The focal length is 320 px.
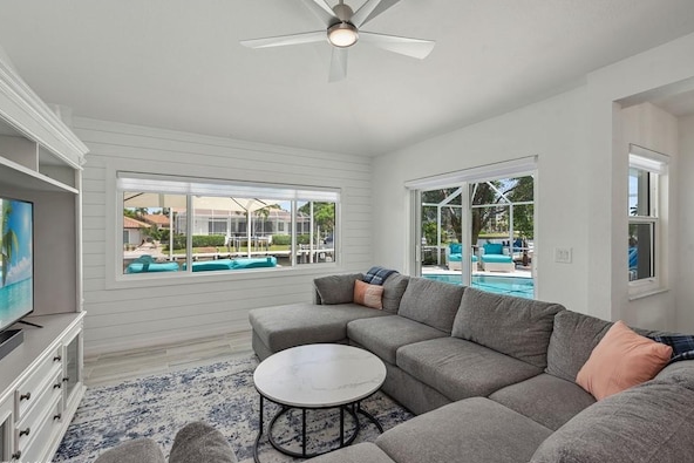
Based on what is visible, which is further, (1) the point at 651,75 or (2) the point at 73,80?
(2) the point at 73,80

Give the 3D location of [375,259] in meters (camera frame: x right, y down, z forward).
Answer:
(0.49, 0.48, 5.49)

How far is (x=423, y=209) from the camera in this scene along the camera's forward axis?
4850 mm

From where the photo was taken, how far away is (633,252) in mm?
3398

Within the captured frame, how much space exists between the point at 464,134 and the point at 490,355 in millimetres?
2669

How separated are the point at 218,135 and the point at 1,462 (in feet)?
11.7

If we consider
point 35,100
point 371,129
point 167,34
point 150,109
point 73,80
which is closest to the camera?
point 35,100

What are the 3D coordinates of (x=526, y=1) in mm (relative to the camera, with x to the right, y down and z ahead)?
(1032, -1317, 1834)

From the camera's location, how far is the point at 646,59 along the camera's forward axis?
2.26m

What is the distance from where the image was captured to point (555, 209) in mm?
3059

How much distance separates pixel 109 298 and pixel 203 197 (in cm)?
157

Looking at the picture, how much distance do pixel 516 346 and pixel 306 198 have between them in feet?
11.7

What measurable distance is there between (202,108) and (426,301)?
3.01 meters

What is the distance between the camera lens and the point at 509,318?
2.31 m

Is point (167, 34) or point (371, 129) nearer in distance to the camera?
point (167, 34)

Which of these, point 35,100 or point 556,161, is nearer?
point 35,100

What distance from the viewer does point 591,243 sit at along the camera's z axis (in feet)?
8.50

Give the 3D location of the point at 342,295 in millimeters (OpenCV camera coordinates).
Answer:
(-47, 768, 3833)

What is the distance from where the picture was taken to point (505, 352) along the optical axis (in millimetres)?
2253

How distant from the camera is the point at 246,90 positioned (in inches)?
119

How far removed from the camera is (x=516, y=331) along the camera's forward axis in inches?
88.0

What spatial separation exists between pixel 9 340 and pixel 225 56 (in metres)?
2.24

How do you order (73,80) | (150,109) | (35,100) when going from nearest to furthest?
(35,100), (73,80), (150,109)
